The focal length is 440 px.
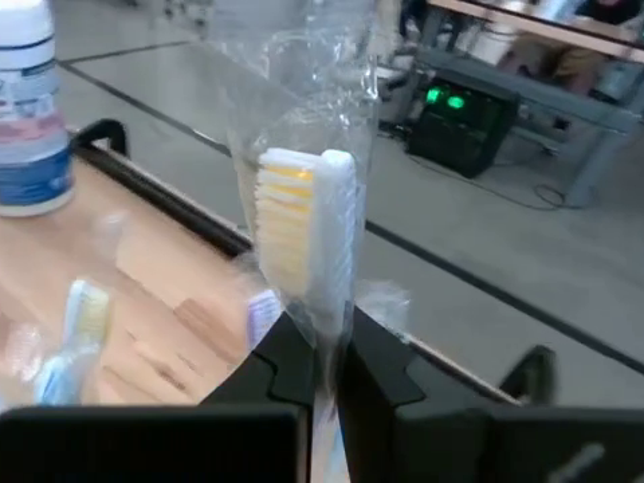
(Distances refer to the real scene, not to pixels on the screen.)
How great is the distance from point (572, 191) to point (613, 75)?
2.228ft

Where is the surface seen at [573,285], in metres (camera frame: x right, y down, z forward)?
(1.161, 0.202, 2.133)

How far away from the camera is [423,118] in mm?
2926

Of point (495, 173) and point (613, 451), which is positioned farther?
point (495, 173)

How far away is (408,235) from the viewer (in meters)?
2.198

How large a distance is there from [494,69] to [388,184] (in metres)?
1.059

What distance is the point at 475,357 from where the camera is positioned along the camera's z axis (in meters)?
1.648

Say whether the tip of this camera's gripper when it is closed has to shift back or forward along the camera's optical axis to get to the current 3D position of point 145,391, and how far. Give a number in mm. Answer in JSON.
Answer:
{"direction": "forward", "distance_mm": 222}

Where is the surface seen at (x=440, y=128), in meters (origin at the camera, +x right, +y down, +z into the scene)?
(0.756, -0.732, 2.890)

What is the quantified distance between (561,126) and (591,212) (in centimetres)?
79.2

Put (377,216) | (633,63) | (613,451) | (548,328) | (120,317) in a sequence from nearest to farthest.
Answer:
(613,451) < (120,317) < (548,328) < (377,216) < (633,63)

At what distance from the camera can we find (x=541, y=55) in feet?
9.837

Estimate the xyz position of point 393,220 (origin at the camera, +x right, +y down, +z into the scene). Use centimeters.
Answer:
(36.1, -10.7, 228.4)

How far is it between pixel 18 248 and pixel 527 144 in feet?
11.927

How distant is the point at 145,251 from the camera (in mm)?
452

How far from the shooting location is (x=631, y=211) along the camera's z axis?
2.872 m

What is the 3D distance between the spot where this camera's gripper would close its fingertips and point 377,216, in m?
2.191

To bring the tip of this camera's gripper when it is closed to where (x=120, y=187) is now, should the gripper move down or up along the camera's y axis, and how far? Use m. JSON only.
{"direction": "up", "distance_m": 0.088}

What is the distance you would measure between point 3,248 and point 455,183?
8.562 feet

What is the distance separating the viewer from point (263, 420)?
35 millimetres

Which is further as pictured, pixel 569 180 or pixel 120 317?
pixel 569 180

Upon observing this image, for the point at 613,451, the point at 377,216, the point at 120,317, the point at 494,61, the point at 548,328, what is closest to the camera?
the point at 613,451

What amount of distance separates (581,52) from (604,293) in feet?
5.315

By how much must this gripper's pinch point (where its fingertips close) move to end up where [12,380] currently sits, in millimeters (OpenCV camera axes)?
(-237, 88, 201)

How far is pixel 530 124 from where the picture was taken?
3.180m

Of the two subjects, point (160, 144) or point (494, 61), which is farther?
point (494, 61)

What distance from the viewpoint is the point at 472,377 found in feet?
1.308
